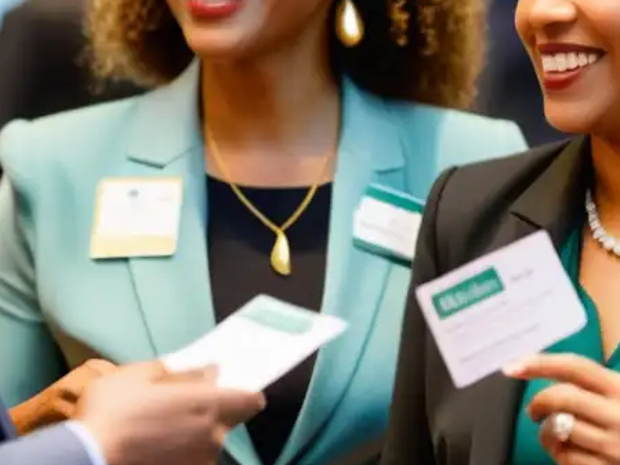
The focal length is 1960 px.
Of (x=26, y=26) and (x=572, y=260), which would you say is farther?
(x=26, y=26)

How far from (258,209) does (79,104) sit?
2.36 meters

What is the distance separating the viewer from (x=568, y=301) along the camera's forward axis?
2.07 m

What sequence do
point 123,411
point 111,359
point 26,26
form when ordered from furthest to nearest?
point 26,26, point 111,359, point 123,411

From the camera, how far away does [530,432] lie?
226 centimetres

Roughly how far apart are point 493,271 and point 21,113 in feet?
11.1

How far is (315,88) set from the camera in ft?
10.2

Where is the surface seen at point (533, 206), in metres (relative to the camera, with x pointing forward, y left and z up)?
(2.42, -0.28, 0.03)

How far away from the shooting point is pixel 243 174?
3.03 metres

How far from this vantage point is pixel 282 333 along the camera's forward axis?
2.10m

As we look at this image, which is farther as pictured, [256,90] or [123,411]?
[256,90]

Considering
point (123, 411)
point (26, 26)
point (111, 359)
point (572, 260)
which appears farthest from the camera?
point (26, 26)

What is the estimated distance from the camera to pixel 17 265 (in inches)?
116

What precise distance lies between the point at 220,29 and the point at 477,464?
980mm

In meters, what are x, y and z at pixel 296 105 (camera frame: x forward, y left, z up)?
(3.09, 0.02, 0.20)

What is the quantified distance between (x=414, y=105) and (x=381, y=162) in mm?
197

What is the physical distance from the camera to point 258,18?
2.98 meters

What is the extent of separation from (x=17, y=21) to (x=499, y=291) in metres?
3.43

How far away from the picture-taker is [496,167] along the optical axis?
251cm

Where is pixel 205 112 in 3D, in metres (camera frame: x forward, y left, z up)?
(3.13, 0.17, 0.19)

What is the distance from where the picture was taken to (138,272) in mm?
2894

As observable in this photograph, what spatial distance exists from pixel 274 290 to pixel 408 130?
15.2 inches
